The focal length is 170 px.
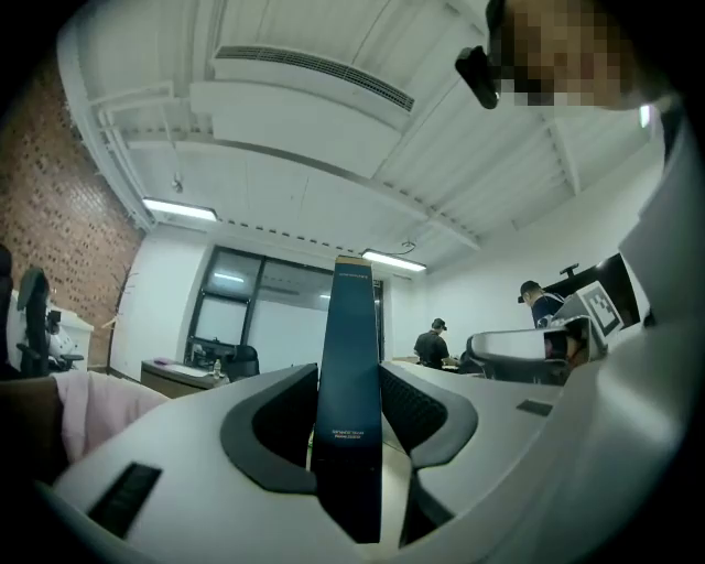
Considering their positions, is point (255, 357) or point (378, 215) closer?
point (255, 357)

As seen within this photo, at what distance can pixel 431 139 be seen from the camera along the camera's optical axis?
4.087 ft

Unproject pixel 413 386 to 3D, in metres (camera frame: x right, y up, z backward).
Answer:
(0.030, -0.052, -0.072)

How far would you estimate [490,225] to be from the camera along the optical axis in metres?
2.364

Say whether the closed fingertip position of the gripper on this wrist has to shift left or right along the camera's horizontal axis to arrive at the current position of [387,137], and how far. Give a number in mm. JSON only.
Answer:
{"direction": "right", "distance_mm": 263}

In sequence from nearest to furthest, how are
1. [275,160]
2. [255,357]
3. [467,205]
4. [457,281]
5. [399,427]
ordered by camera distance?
[399,427], [275,160], [255,357], [467,205], [457,281]

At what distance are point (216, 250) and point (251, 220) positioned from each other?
0.956 metres

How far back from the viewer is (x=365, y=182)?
172.7 centimetres

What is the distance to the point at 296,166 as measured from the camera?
4.688ft

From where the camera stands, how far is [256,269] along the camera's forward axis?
9.302ft

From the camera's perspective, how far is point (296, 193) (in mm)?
1965

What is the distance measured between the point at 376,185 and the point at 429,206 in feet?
2.983

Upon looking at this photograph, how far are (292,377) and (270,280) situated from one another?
3.200 m

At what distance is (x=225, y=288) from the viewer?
2479 millimetres

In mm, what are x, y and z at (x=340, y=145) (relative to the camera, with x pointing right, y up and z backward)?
(-90, 1094, -1127)

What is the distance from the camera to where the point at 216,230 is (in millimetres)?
2262

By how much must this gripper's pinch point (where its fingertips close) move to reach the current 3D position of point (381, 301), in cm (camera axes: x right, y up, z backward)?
(70.6, -43.2, -386.2)

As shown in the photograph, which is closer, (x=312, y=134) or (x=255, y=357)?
(x=312, y=134)

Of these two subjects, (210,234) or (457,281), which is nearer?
(210,234)

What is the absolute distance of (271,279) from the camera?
2.932m

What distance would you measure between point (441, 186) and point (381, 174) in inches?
31.35

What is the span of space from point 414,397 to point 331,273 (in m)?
3.509

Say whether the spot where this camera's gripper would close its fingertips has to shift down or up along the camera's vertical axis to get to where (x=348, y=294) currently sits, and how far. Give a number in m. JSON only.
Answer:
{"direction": "up", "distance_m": 0.043}

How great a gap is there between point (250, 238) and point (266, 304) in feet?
3.882

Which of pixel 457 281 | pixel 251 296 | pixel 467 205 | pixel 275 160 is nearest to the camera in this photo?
pixel 275 160

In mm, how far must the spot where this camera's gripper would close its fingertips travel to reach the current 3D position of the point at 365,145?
1527

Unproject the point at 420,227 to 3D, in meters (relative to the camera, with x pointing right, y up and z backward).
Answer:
(1.116, 0.885, -2.552)
